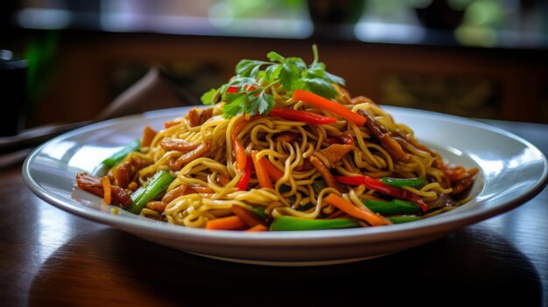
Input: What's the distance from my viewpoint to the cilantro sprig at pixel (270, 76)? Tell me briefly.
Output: The camera is 50.2 cm from the cilantro sprig at pixel (270, 76).
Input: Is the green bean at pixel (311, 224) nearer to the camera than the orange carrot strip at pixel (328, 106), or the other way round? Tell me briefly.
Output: the green bean
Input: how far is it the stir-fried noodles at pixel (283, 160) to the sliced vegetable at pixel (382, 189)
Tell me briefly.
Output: About 5.5 cm apart.
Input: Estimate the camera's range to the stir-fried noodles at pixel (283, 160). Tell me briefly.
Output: About 49.1 cm from the camera.
